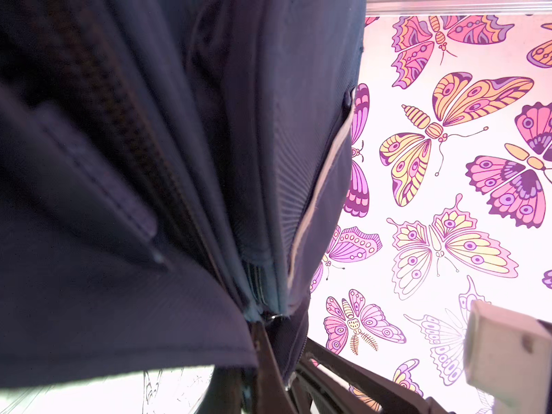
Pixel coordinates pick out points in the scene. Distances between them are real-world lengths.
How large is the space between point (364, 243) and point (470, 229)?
22.5 cm

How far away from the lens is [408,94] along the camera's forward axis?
2.040 feet

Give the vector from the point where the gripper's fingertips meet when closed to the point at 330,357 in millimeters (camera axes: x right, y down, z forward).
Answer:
(49, 47, 72)

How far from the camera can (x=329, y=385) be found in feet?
0.47

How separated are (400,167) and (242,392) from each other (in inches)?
26.58

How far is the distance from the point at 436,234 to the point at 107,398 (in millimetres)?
696

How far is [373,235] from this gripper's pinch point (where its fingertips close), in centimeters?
63.8

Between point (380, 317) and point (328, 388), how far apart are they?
62.2 cm

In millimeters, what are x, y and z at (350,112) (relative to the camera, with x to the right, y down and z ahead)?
(43, -53, 145)

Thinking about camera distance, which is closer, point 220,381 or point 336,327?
point 220,381

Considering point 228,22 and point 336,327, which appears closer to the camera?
point 228,22

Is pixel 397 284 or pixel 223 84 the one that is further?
pixel 397 284

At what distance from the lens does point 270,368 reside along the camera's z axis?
69mm

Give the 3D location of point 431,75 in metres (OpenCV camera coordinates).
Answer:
(0.364, -0.294, 0.605)

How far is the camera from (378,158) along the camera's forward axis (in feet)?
2.14

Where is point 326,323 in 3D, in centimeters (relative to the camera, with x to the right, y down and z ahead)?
(14.3, 32.7, 73.1)

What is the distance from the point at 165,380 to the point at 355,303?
58.5 cm

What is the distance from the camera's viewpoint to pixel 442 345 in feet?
2.11

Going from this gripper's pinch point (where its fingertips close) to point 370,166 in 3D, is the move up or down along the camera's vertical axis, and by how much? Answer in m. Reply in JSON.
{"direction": "up", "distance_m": 0.151}

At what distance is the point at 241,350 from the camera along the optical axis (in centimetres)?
7.0

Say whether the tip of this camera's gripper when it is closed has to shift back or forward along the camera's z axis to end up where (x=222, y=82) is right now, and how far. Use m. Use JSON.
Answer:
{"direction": "back", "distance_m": 0.040}

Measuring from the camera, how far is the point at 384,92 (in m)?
0.64

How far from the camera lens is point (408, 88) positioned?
0.62 meters

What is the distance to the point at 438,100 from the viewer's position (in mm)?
604

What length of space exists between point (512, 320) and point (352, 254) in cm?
59.5
